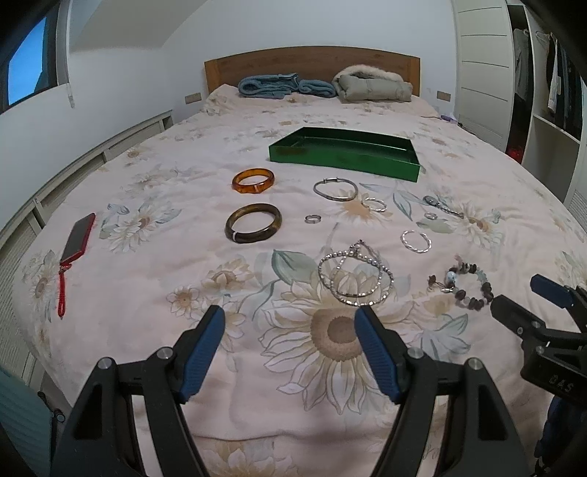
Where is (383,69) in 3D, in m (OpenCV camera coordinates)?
(0.779, -1.494, 1.331)

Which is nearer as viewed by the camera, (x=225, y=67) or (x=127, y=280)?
(x=127, y=280)

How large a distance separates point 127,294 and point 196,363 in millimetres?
226

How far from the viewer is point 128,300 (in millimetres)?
216

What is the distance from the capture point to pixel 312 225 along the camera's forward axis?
0.28m

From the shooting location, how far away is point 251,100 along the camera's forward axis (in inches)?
50.76

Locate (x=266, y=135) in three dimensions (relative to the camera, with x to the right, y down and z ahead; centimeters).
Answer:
(-7.6, -35.2, 64.8)

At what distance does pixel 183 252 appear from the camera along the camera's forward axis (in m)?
0.27

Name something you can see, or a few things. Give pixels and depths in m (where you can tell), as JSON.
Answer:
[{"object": "grey jacket", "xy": [374, 87], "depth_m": 1.122}, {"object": "red phone", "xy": [77, 239]}, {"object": "rhinestone chain", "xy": [356, 273]}, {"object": "silver bangle", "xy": [335, 189]}, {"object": "amber bangle", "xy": [253, 179]}, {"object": "brown bead bracelet", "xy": [468, 282]}]

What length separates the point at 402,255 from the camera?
23.0 centimetres

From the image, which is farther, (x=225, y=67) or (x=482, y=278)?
(x=225, y=67)

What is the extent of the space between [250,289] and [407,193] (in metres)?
0.29

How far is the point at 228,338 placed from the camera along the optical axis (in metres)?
0.18

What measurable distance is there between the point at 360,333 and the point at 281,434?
0.10 meters

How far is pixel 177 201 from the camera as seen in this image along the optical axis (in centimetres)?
36.9

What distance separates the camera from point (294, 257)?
24.3 centimetres

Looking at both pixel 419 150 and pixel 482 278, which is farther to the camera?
pixel 419 150

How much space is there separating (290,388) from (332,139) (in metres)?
0.59
